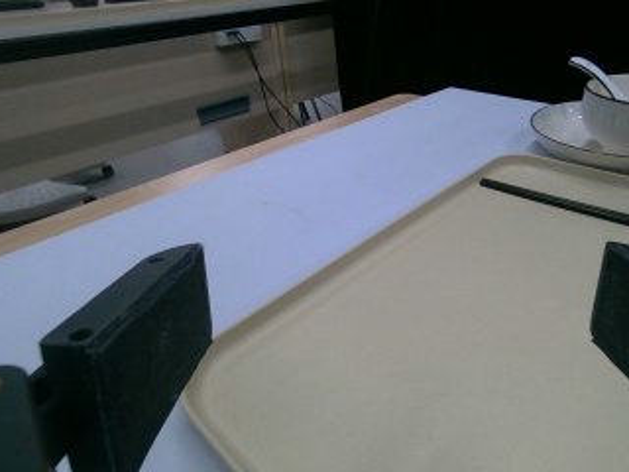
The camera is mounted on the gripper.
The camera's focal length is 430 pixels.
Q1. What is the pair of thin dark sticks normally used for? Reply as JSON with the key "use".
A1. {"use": "picking up and eating food"}

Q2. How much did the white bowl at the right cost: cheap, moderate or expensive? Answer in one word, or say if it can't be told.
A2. Unknown

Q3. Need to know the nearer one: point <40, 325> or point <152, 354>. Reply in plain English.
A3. Going with point <152, 354>.

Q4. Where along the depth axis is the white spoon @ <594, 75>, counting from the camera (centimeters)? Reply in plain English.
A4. I'd say 39.7 centimetres.

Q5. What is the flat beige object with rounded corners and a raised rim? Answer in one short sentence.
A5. It is a serving tray.

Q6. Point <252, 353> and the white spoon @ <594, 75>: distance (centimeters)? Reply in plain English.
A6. I get 41.4 centimetres.

